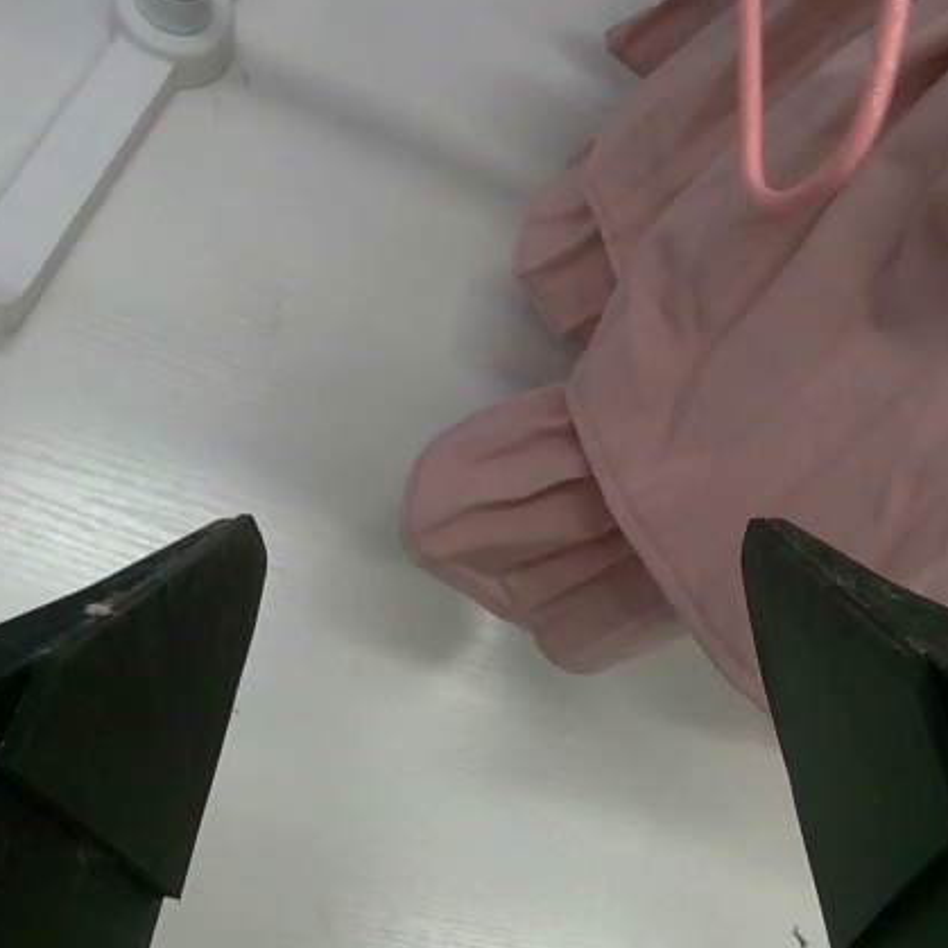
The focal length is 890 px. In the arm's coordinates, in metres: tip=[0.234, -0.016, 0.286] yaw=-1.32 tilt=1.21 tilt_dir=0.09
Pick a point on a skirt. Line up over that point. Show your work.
Skirt: pixel (890, 335)
Spot straight below the gripper: (295, 635)
Error right in the image ≈ 0.125 m
Error up in the image ≈ 0.067 m
Image right, in the arm's axes = (cos(yaw), sin(yaw)) = (cos(-1.32), sin(-1.32)) = (0.248, -0.969)
Image up, in the arm's axes = (-sin(yaw), cos(yaw)) = (0.969, 0.248)
Move = error right × image right + error up × image up = 0.125 × (0.248, -0.969) + 0.067 × (0.969, 0.248) = (0.096, -0.105) m
New position = tip + move = (0.234, -0.016) + (0.096, -0.105) = (0.330, -0.121) m
Distance to move = √(0.096² + (-0.105)²) = 0.142 m
Lined up before moving (within 0.02 m)? 0.142 ≥ 0.02, so no
